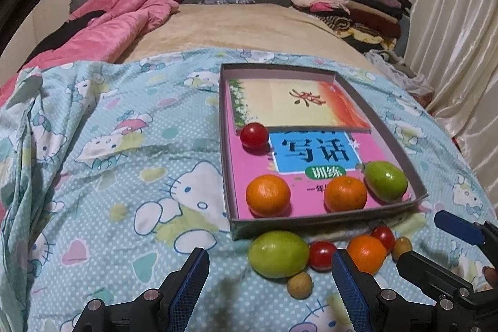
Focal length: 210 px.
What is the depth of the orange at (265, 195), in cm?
17.7
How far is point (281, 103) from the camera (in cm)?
28.7
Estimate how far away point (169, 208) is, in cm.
17.3
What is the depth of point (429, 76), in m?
1.110
